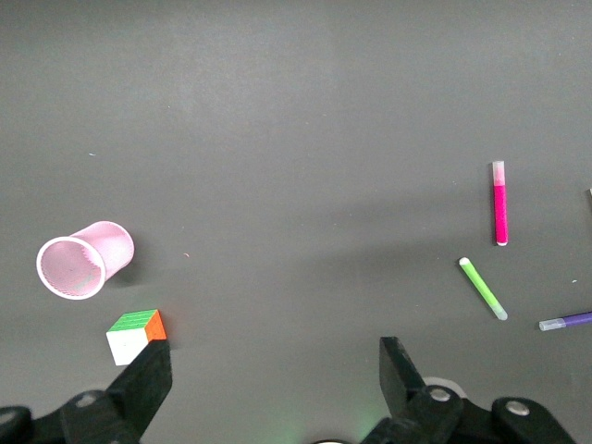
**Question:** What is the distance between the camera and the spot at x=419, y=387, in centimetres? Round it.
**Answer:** 11 centimetres

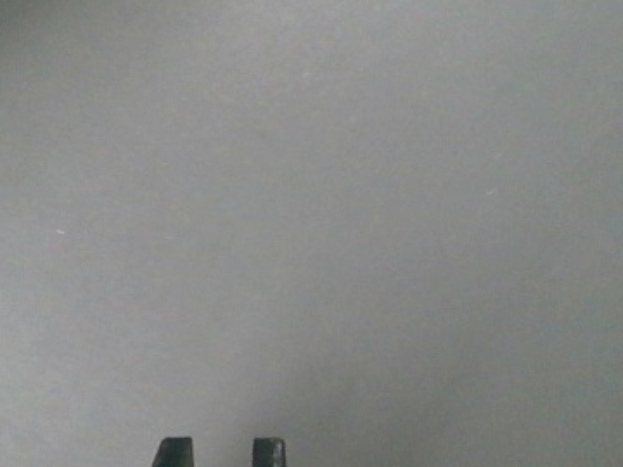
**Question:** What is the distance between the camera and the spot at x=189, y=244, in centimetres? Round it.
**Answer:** 42 centimetres

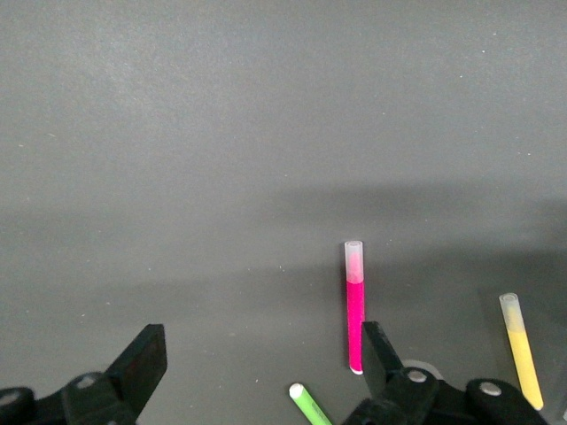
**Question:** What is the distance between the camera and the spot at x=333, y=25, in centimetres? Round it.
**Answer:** 26 centimetres

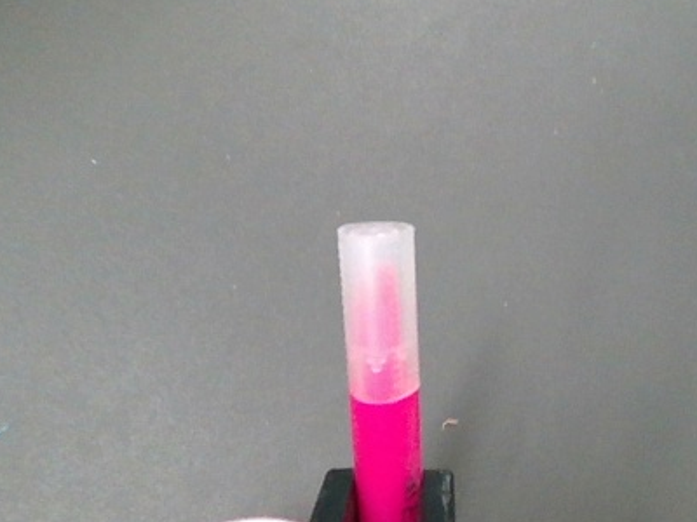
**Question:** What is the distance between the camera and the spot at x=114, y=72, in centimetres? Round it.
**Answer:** 39 centimetres

